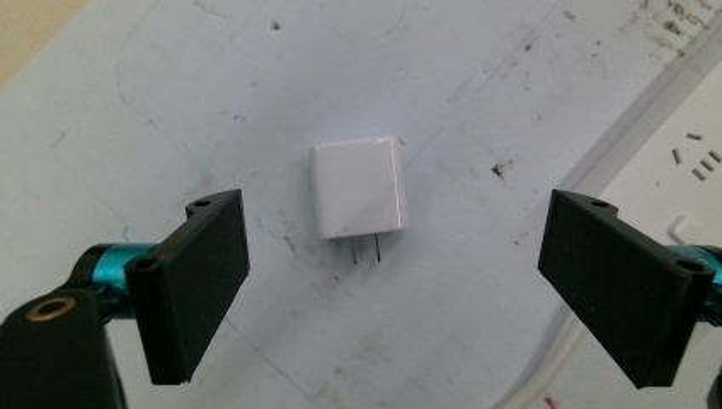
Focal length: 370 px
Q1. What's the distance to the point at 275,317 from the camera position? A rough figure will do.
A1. 21 cm

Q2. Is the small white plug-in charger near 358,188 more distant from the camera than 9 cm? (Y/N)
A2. Y

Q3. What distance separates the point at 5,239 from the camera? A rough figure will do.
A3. 21 cm

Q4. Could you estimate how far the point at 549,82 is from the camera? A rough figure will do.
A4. 22 cm

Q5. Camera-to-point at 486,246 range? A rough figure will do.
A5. 21 cm

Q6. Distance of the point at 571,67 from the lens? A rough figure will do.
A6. 22 cm

